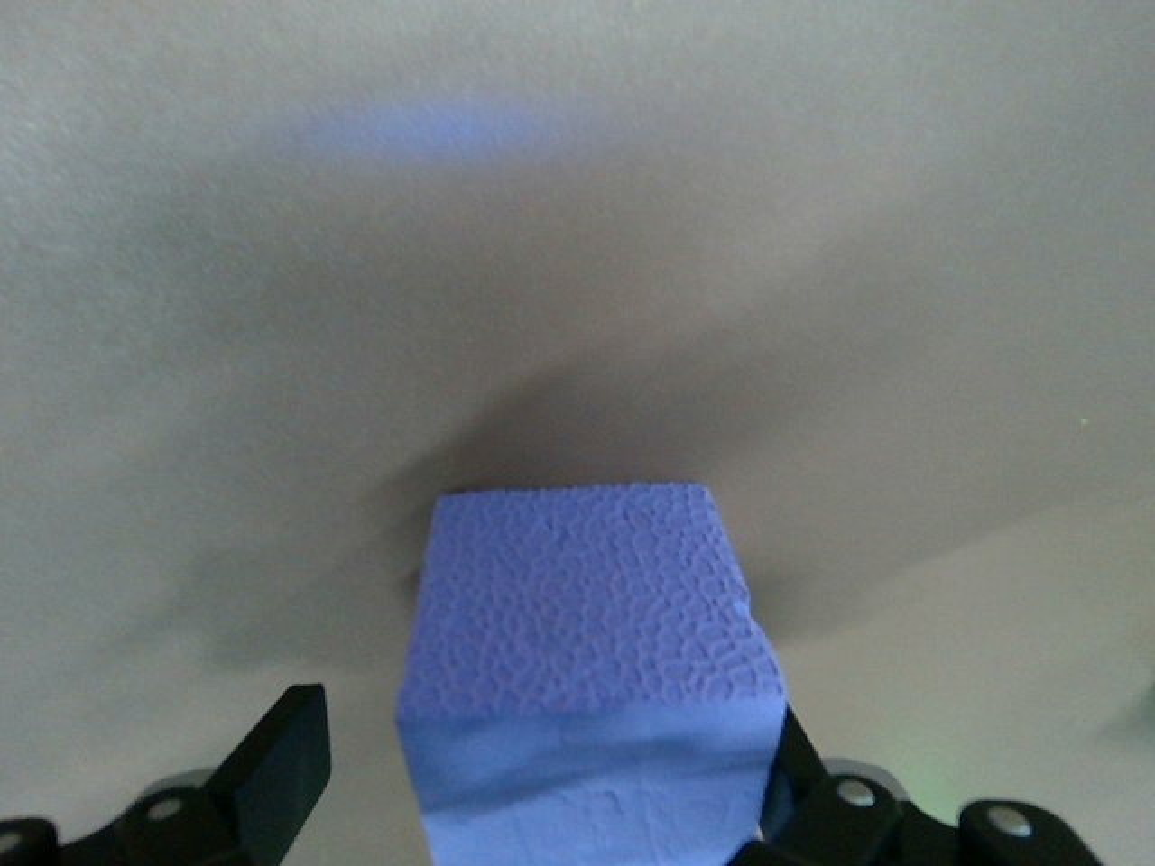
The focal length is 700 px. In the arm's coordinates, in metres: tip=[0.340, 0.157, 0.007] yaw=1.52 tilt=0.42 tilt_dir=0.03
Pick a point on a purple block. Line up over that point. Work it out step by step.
Purple block: pixel (591, 704)
Going straight down, the gripper lands at: (536, 642)
Gap right in the image ~ 0.011 m
Gap up in the image ~ 0.046 m (measured in the arm's xy plane; from this camera angle, the point appears below the landing spot)
Image right, in the arm's axes = (cos(yaw), sin(yaw)) = (cos(1.52), sin(1.52)) = (0.051, 0.999)
Image up, in the arm's axes = (-sin(yaw), cos(yaw)) = (-0.999, 0.051)
Move = gap right * image right + gap up * image up = 0.011 * (0.051, 0.999) + 0.046 * (-0.999, 0.051) = (-0.045, 0.013) m
Goal = tip + move = (0.340, 0.157) + (-0.045, 0.013) = (0.295, 0.170) m
Length of the move = sqrt((-0.045)**2 + 0.013**2) = 0.047 m
Lined up to begin with (within 0.02 m)? 0.047 >= 0.02, so no
